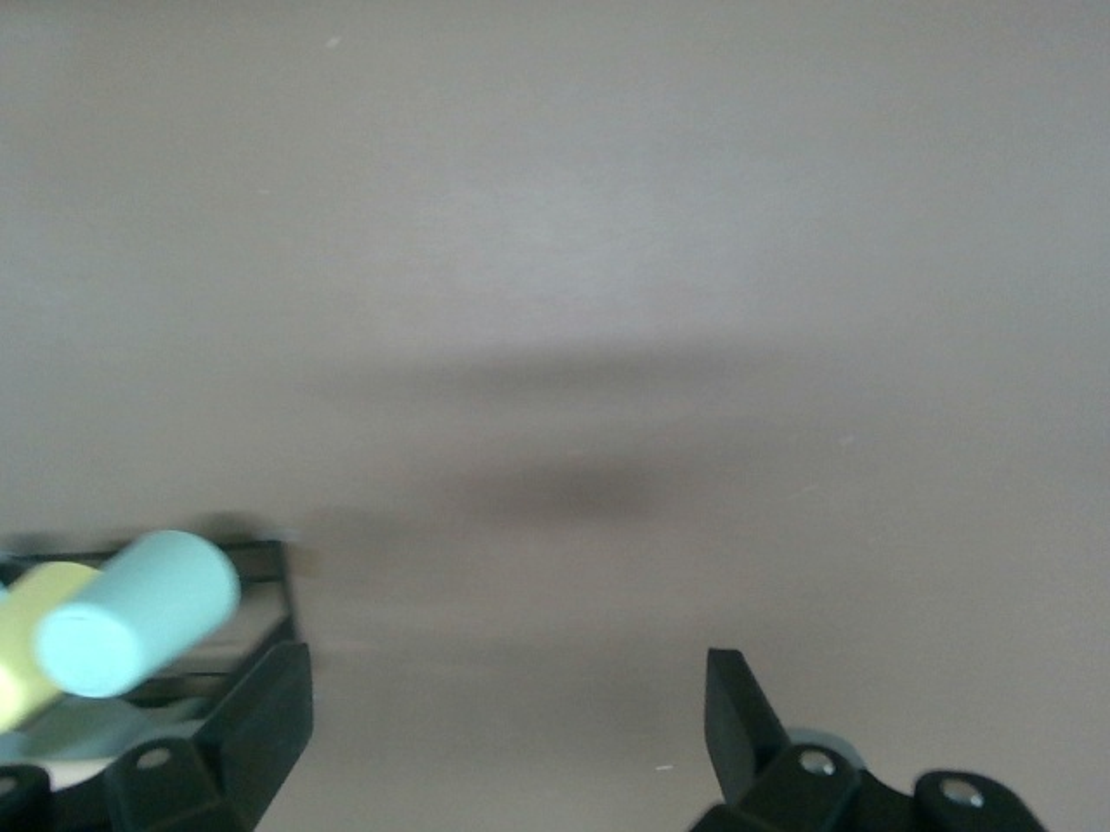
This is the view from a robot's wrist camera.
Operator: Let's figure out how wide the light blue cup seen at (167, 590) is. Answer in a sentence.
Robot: Width-wise, the light blue cup seen at (167, 590) comes in at 6.5 centimetres.
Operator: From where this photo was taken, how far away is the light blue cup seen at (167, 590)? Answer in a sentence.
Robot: The estimated depth of the light blue cup seen at (167, 590) from the camera is 38.2 centimetres.
